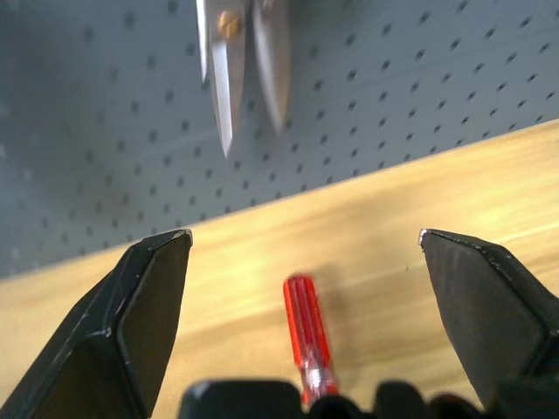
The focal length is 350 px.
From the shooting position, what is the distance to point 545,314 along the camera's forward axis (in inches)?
2.43

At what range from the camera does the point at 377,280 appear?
9.71 inches

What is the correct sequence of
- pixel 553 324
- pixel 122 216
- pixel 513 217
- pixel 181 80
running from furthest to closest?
pixel 122 216 > pixel 513 217 > pixel 181 80 > pixel 553 324

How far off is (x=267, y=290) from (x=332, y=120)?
138 mm

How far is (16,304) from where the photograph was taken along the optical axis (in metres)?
0.30

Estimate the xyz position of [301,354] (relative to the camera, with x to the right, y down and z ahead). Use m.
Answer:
(0.015, 0.090, 0.215)

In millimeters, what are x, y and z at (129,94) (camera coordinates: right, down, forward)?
(-95, -75, 220)

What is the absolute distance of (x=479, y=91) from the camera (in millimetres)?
268

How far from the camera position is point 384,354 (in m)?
0.22

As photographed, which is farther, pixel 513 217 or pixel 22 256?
pixel 22 256

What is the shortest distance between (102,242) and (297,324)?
20.7 cm

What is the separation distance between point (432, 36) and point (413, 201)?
12.0 cm

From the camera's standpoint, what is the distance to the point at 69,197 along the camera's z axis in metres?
0.28

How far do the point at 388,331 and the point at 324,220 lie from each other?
0.10m

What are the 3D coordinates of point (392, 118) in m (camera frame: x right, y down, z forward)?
(0.090, -0.074, 0.271)

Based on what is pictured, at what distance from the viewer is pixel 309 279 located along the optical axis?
246 millimetres

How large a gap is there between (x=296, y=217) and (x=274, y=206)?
23 mm

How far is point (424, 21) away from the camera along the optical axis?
21.7 centimetres

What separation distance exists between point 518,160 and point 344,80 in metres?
0.17

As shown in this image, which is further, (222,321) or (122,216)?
(122,216)

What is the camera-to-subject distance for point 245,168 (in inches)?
11.17

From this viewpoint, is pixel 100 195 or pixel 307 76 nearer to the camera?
pixel 307 76

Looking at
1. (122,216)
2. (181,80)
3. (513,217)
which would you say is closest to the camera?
(181,80)
